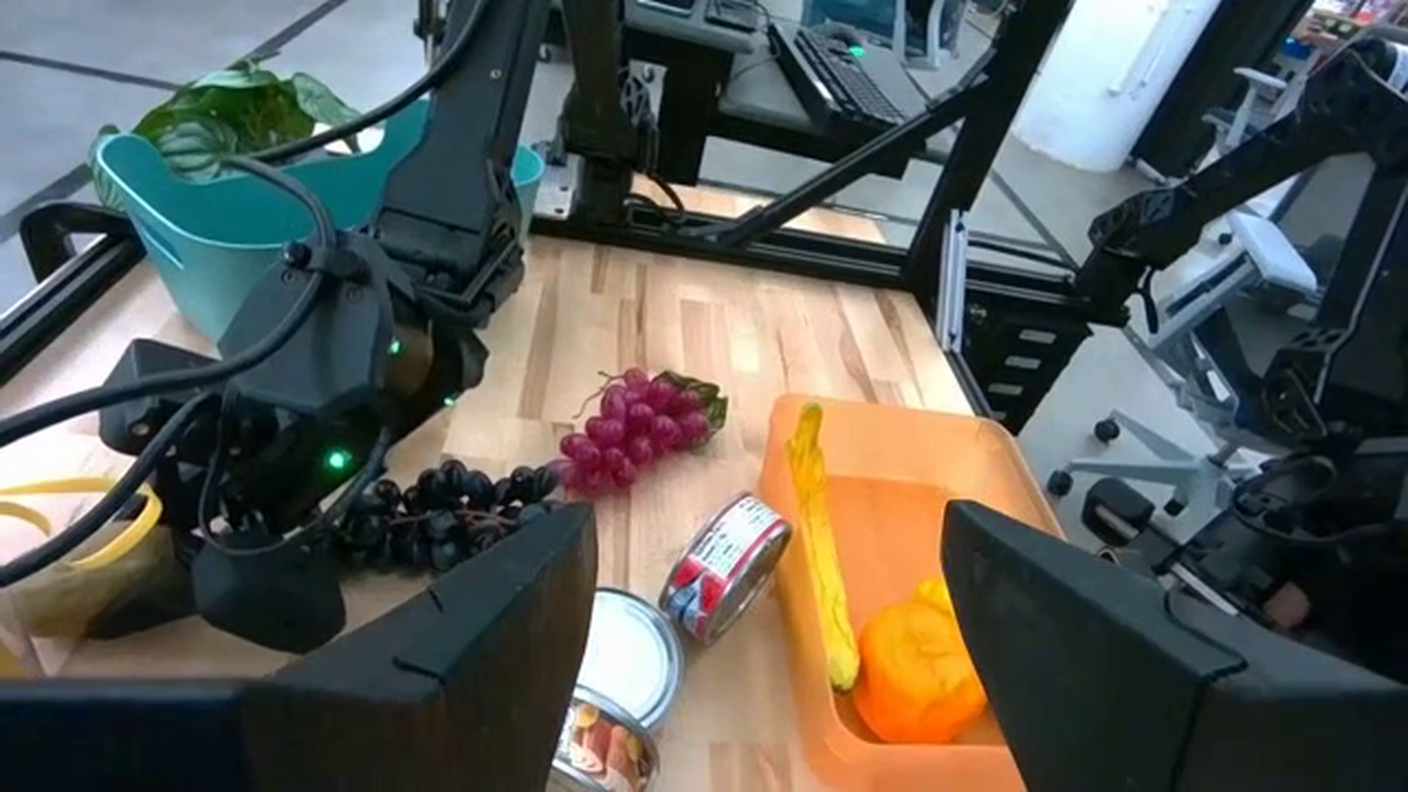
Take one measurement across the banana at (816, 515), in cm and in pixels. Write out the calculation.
Real size ≈ 17.6 cm
Opposite edges: (801, 412), (844, 692)
Apparent size = sqrt((844 - 801)^2 + (692 - 412)^2) = 283 px
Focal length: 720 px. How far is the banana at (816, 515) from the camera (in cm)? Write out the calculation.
Depth = focal length * real size / apparent size = 720 * 17.6 / 283 = 44.8 cm
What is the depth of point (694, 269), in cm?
75.8
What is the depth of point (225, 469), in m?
0.297
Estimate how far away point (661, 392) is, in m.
0.515
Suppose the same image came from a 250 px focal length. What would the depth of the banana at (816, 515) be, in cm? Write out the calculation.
Depth = focal length * real size / apparent size = 250 * 17.6 / 283 = 15.5 cm
